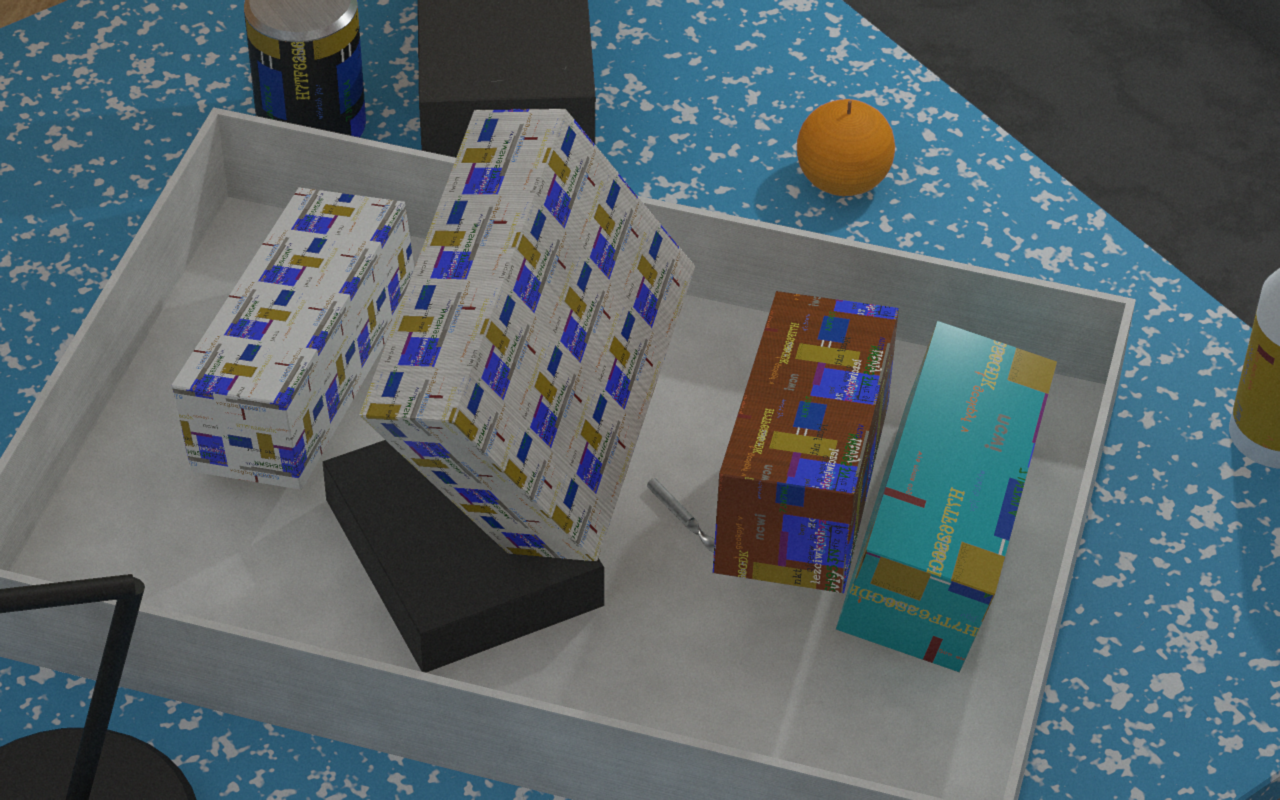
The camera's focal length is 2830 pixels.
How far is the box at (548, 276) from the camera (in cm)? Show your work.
Physical span ~ 21.8 cm
Edges: (468, 516), (593, 143)
Span in the image = sqrt((593 - 468)**2 + (516 - 143)**2) = 393 px
Distance from the camera = focal length * physical span / span in the image = 2830 * 21.8 / 393 = 157.0 cm
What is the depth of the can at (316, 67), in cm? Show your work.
Physical span ~ 7.2 cm
Edges: (251, 72), (361, 64)
Span in the image = sqrt((361 - 251)**2 + (72 - 64)**2) = 110 px
Distance from the camera = focal length * physical span / span in the image = 2830 * 7.2 / 110 = 185.2 cm
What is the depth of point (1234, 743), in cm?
158.0
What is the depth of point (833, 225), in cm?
186.7
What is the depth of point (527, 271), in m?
1.514
